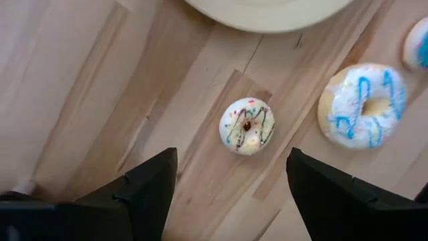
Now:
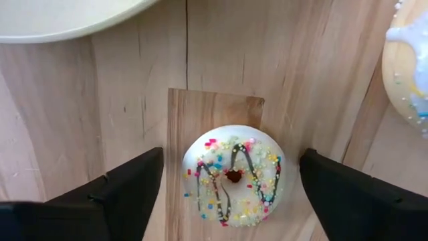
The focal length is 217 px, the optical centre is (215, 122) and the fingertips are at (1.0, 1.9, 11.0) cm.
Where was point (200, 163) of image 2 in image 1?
[244, 109]
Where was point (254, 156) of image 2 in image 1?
[267, 115]
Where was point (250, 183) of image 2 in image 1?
[257, 130]
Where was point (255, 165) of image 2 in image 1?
[265, 120]
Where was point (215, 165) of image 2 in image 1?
[250, 113]
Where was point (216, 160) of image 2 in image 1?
[252, 110]
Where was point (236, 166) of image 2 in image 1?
[257, 118]
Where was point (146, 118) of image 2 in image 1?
[215, 79]
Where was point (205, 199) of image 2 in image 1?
[235, 130]
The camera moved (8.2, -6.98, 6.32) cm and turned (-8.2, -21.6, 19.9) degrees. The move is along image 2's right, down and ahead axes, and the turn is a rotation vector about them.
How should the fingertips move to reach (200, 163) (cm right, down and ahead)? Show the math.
Match in image 1: (244, 109)
Lens distortion: small
Corrected for the turn = (244, 109) rotated by (8.2, 21.6, -19.9) degrees = (323, 48)
Disparity in x = 323 - 200 = 123 px
Pixels from centre = 323 - 215 = 108 px
Depth = (focal length × move right - pixels from centre × move ahead) / disparity = (217 × 8.2 - 108 × 6.32) / 123 = (1779.4 - 682.56) / 123 = 1096.84 / 123 = 8.9 cm
Right of the camera = (x - centre x) × depth / focal length = (200 - 215) × 8.9 / 217 = -0.6 cm
Down from the camera = (y - centre y) × depth / focal length = (163 - 122) × 8.9 / 217 = 1.7 cm
Offset = (right, down, depth) - fingertips = (-0.6, 1.7, 8.9) - (1.0, 1.9, 11.0) = (-1.6, -0.2, -2.1) cm
Between the fingers? yes
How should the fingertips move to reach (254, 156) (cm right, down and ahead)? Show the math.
Match in image 1: (267, 115)
Lens distortion: small
Corrected for the turn = (267, 115) rotated by (8.2, 21.6, -19.9) degrees = (355, 42)
Disparity in y = 42 - 156 = -114 px
Pixels from centre = 42 - 122 = -80 px
Depth = (focal length × move down - pixels from centre × move ahead) / disparity = (217 × (-6.98) - (-80) × 6.32) / (-114) = (-1514.66 - (-505.6)) / (-114) = -1009.06 / (-114) = 8.9 cm
Right of the camera = (x - centre x) × depth / focal length = (254 - 215) × 8.9 / 217 = 1.6 cm
Down from the camera = (y - centre y) × depth / focal length = (156 - 122) × 8.9 / 217 = 1.4 cm
Offset = (right, down, depth) - fingertips = (1.6, 1.4, 8.9) - (1.0, 1.9, 11.0) = (0.6, -0.5, -2.1) cm
Between the fingers? maybe
